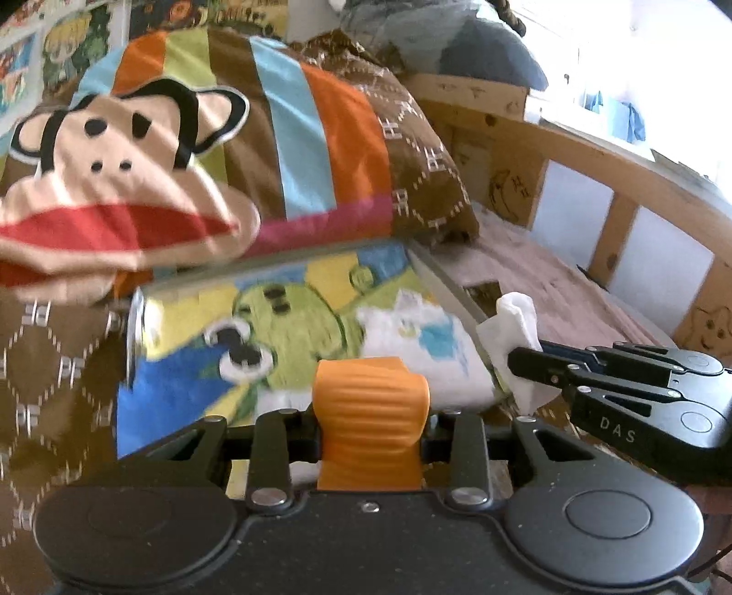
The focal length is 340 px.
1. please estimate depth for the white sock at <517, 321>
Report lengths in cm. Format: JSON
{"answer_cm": 20.4}
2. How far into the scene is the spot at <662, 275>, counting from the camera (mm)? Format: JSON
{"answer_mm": 389}
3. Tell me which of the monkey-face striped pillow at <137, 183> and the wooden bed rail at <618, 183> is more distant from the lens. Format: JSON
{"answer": "wooden bed rail"}
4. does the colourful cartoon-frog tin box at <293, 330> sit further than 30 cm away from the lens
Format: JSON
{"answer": true}
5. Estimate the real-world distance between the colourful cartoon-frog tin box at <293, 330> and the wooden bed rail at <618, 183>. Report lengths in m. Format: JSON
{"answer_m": 0.523}
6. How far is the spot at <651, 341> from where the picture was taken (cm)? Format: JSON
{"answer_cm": 35.1}
